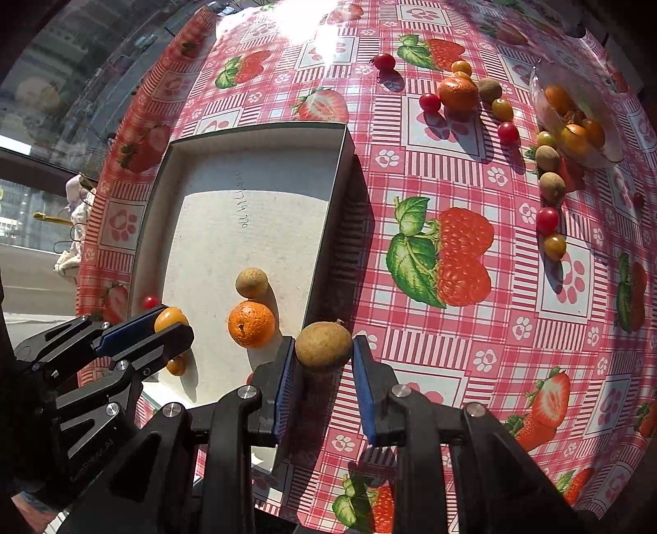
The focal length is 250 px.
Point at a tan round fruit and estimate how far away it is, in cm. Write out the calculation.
Position in the image: (322, 345)
Edges: (295, 347), (352, 347)
Size in pixels = 352 - 295 = 57 px
Real size ~ 2.6 cm
Distance = focal length * real size / size in pixels = 250 * 2.6 / 57 = 11.4 cm
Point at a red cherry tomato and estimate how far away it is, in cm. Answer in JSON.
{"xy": [430, 102], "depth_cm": 16.5}
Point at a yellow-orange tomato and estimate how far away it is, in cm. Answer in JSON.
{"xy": [169, 316], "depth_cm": 13.4}
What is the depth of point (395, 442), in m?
0.063
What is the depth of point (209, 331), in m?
0.219
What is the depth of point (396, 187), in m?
0.183
